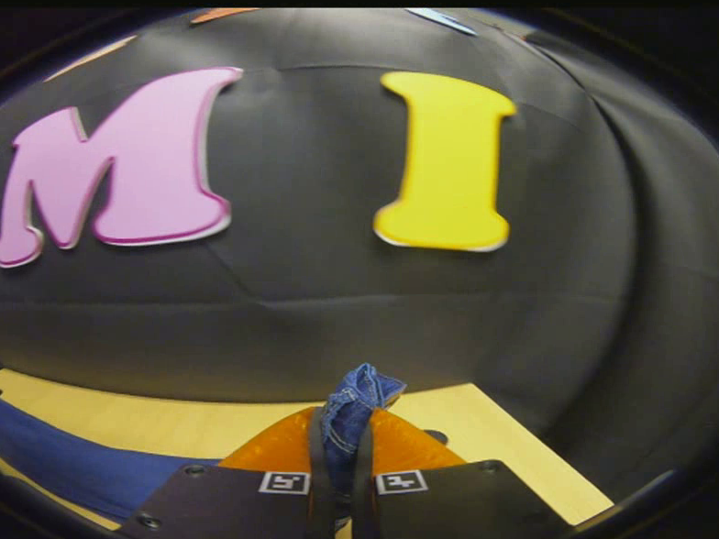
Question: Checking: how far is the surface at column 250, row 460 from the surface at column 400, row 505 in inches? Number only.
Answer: 2.2

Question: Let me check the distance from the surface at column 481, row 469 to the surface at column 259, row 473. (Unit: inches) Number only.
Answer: 2.9

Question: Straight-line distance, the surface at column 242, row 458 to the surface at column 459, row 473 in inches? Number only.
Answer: 3.0

